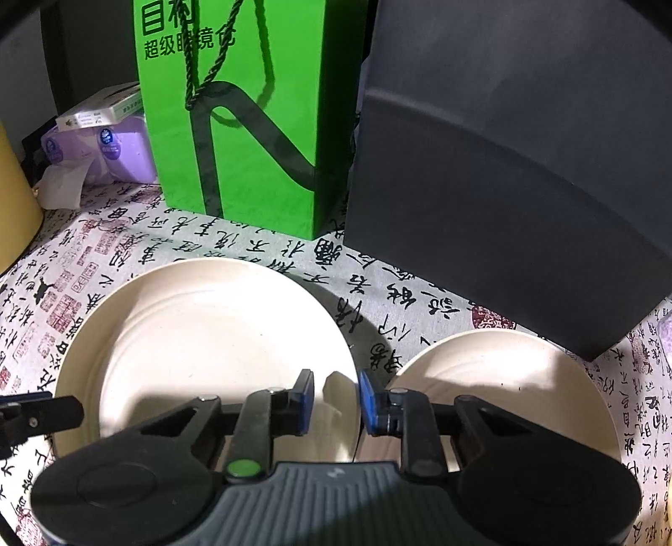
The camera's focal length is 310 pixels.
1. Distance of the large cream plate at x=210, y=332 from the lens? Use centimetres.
About 20.7 cm
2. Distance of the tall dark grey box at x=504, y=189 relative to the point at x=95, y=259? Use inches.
About 13.7 in
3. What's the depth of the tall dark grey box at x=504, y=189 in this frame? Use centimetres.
About 16.2 cm
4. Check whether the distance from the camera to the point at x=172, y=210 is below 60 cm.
Yep
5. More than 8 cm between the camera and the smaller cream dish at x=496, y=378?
Yep
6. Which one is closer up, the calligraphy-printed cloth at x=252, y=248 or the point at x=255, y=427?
The point at x=255, y=427
